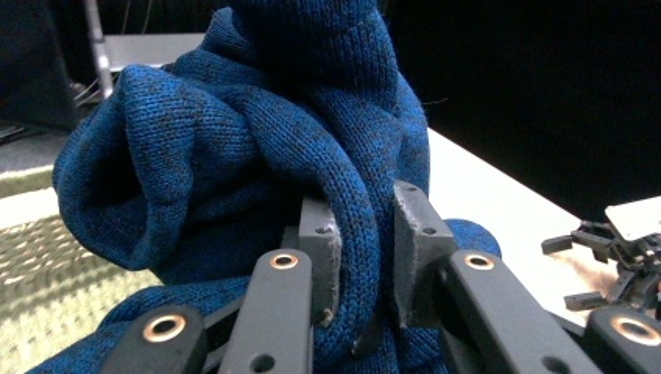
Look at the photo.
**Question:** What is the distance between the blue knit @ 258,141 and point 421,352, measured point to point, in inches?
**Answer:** ~2.9 in.

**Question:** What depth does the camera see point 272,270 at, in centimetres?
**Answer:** ~6.7 cm.

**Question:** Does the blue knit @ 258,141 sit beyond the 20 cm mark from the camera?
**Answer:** No.

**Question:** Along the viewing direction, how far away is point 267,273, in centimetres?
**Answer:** ~6.6 cm.

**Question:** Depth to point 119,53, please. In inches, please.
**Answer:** ~53.4 in.

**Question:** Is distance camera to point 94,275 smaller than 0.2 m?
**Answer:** No.

